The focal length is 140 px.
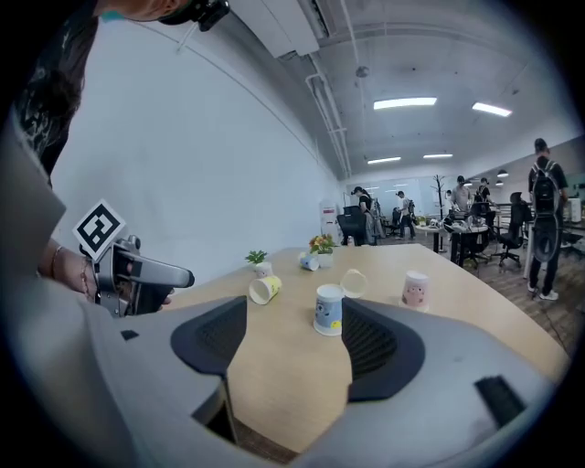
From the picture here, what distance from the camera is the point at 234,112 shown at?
0.76 m

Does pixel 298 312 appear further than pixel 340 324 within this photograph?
Yes

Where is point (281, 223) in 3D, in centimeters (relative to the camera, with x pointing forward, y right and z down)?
(124.4, -10.0, -6.6)

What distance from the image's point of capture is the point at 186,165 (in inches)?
19.92

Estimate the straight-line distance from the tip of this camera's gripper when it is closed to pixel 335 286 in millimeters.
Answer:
196

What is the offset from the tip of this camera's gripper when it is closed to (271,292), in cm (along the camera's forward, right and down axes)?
(25.2, -5.4, 11.7)

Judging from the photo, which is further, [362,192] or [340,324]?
[362,192]

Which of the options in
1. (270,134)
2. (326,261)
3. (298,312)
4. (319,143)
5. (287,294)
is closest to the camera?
(298,312)

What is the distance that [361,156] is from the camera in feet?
15.12

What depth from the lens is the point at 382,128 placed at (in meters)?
3.14

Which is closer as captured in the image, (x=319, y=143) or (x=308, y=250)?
(x=308, y=250)

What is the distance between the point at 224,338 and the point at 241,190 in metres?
0.88

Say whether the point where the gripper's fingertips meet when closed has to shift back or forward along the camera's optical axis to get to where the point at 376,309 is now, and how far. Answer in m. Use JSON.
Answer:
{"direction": "back", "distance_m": 0.044}

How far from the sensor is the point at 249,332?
0.823ft

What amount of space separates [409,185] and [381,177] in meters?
1.15

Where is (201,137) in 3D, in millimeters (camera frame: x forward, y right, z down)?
(564, -483, -493)

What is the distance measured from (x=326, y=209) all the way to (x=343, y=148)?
2.26 m

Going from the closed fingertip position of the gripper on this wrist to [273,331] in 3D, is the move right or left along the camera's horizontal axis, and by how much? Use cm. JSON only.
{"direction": "left", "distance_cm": 3.4}

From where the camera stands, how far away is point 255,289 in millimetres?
381

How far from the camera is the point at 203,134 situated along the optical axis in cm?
57.3

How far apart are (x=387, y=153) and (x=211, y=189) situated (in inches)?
228.73

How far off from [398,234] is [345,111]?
4566 mm

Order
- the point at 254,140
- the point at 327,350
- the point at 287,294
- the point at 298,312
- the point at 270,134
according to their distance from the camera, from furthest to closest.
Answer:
1. the point at 270,134
2. the point at 254,140
3. the point at 287,294
4. the point at 298,312
5. the point at 327,350

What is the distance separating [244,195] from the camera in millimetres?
850

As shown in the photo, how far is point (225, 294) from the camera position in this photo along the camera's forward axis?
0.43 meters

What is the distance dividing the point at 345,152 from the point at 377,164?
1.97 metres

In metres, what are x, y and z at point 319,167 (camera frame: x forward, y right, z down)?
(2.796, 0.574, -1.365)
